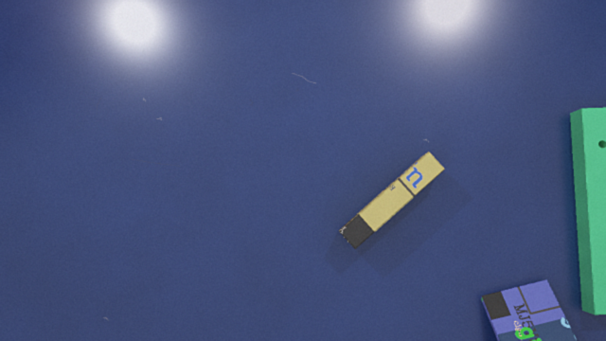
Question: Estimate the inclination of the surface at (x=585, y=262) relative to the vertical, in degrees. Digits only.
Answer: 0

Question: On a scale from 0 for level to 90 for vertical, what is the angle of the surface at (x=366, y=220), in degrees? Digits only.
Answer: 0

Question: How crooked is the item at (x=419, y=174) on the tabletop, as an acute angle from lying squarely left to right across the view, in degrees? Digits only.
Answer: 41

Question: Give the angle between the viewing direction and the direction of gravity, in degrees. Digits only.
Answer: 5

